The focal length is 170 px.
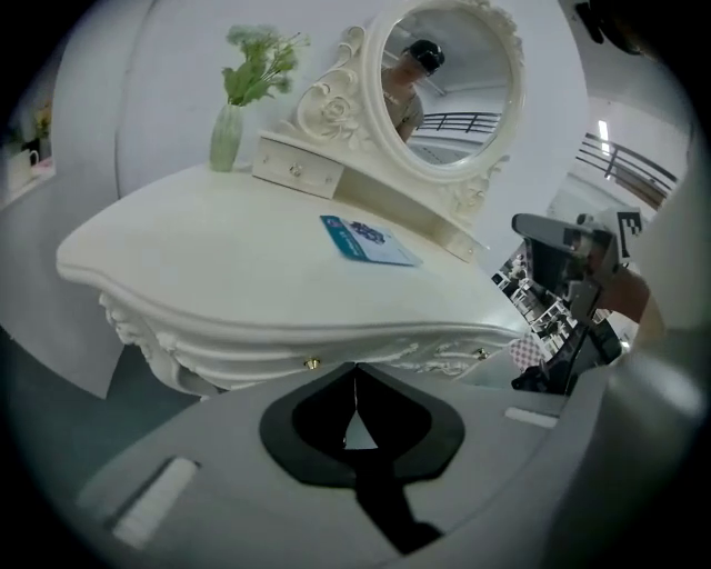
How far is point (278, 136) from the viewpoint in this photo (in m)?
0.228

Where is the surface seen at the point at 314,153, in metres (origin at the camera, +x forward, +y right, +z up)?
(0.262, -0.077, 0.236)

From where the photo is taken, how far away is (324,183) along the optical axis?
313mm

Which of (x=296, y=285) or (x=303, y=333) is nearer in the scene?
(x=303, y=333)

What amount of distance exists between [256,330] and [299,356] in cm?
3.8

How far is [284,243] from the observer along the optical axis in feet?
0.555

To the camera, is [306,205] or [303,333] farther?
[306,205]

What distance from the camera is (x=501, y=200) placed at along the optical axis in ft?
1.749

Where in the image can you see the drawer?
(423, 350)

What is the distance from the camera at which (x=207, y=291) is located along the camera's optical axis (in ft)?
0.309

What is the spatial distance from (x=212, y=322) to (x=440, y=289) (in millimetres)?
285

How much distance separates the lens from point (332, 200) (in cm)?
35.2

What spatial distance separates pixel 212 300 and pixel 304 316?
6.5 centimetres

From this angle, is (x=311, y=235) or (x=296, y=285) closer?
(x=296, y=285)

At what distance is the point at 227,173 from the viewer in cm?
24.5

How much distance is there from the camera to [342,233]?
235 millimetres

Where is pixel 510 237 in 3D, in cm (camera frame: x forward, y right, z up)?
(70.4, 83.0, 24.0)

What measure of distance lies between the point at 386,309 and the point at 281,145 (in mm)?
327
